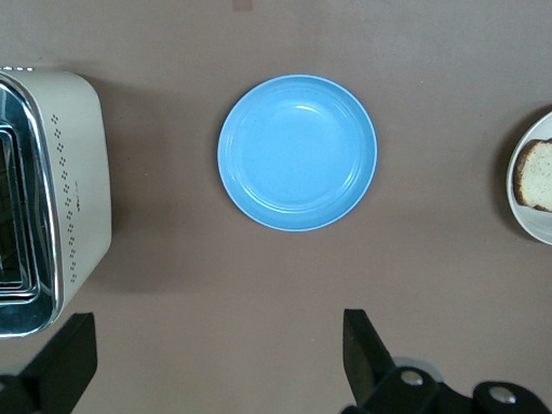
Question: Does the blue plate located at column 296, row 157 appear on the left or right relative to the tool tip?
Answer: right

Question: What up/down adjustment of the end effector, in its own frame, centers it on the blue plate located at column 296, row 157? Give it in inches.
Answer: up by 1.4 in

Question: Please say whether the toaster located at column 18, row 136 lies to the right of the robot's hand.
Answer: no

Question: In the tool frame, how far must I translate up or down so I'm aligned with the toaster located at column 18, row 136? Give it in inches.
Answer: up by 2.7 in

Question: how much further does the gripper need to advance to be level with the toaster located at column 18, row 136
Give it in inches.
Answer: 7.6 in

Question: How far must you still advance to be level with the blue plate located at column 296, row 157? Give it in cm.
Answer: 37.8 cm

